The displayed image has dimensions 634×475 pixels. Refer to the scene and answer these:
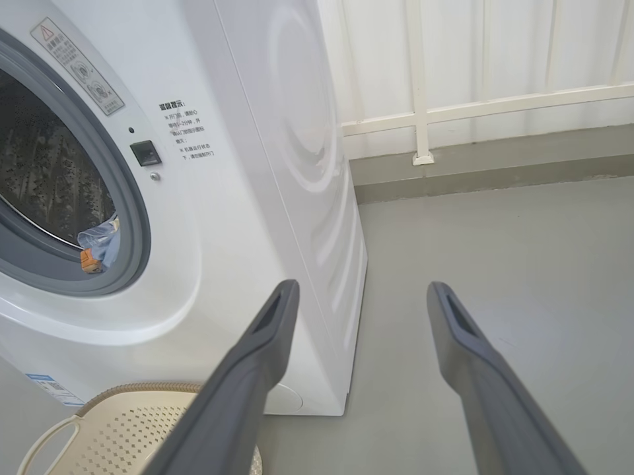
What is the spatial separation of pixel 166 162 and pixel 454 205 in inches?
31.40

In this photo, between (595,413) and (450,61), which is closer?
(595,413)

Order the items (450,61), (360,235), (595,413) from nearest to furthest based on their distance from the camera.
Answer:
(595,413)
(360,235)
(450,61)

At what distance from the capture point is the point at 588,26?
2.363 ft

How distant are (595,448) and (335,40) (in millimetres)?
995

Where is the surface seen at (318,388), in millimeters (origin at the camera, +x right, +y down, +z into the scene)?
(3, 205, 435)

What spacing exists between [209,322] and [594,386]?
0.535 meters

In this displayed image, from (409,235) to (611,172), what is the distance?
591 millimetres

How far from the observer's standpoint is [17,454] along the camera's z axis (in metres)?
0.618

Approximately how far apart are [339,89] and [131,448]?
3.061 feet

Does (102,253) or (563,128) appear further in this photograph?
(563,128)

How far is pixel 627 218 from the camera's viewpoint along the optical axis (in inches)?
25.78

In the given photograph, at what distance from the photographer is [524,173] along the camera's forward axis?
0.839m

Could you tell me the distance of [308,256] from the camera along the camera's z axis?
0.389 metres

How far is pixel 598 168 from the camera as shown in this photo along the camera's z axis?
2.572ft

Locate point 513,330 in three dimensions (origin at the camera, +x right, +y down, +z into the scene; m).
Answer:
(0.342, 0.164, 0.523)

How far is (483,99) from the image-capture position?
2.836 ft

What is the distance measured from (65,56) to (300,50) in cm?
25.4

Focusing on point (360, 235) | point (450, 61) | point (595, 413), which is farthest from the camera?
point (450, 61)

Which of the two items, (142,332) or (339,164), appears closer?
(142,332)

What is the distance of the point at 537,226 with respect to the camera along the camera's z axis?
0.716 metres

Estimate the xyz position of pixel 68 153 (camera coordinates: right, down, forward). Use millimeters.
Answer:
(-439, -149, 599)

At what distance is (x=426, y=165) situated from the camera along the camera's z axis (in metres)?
0.959
